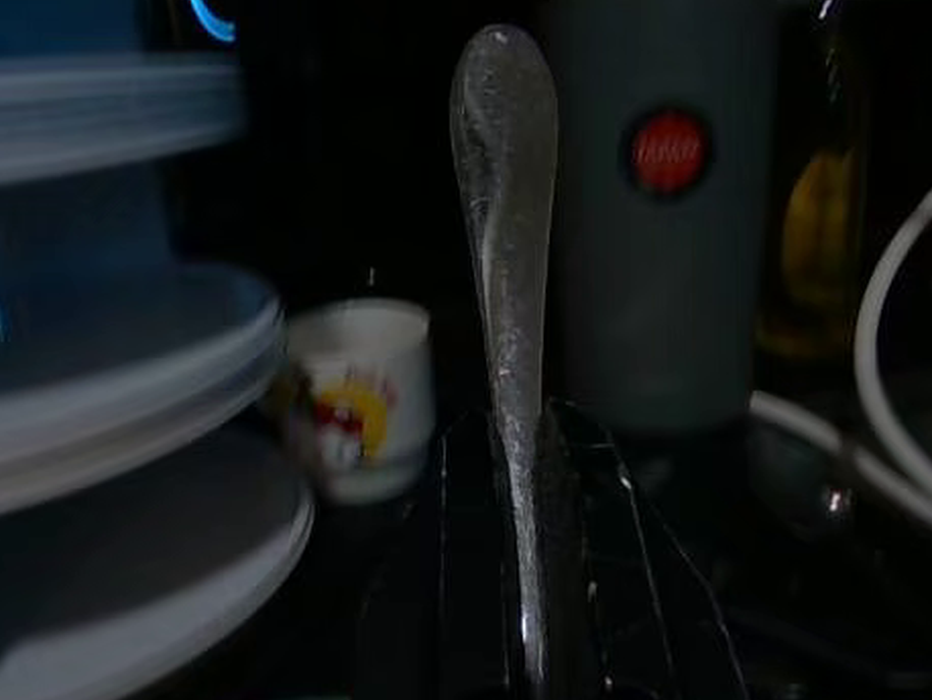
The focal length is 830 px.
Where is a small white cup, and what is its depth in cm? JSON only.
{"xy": [359, 458], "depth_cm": 39.0}
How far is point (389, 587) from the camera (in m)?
0.073
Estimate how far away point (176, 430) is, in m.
0.270
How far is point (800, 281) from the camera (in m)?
0.530
